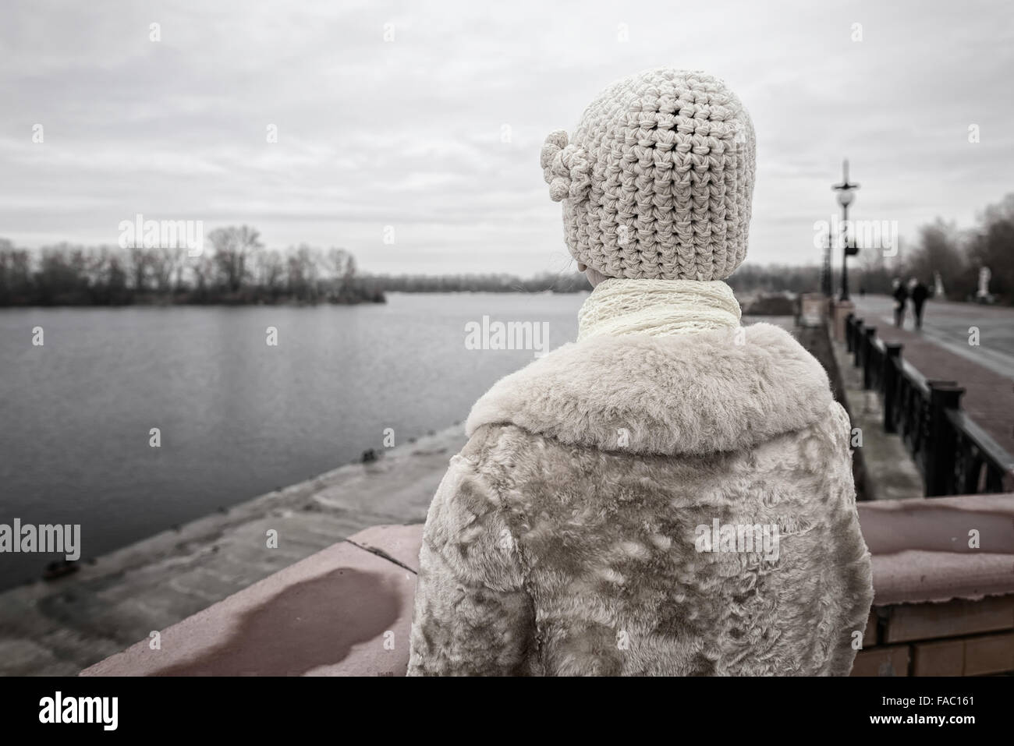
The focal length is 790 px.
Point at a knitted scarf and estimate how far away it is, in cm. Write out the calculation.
Position in the image: (656, 308)
Edge pixels: (577, 314), (737, 304)
Size in pixels = sqrt((737 - 577)^2 + (314 - 304)^2) = 160 px
Real size: about 18.9 cm
Distance = focal length * real size / size in pixels = 790 * 18.9 / 160 = 93.3 cm
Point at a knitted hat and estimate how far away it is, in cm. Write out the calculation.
Position in the image: (656, 178)
Edge pixels: (614, 276), (703, 73)
Size in pixels = sqrt((703 - 614)^2 + (276 - 73)^2) = 222 px
Real size: about 26.2 cm
Distance = focal length * real size / size in pixels = 790 * 26.2 / 222 = 93.2 cm
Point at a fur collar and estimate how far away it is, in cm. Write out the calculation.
Position in the image: (663, 390)
Edge pixels: (472, 408), (827, 381)
Size in pixels = sqrt((827 - 472)^2 + (408 - 381)^2) = 356 px
Real size: about 37.3 cm
Distance = focal length * real size / size in pixels = 790 * 37.3 / 356 = 82.8 cm
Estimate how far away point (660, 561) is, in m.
0.84
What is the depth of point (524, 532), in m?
0.81
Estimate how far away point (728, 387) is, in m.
0.83
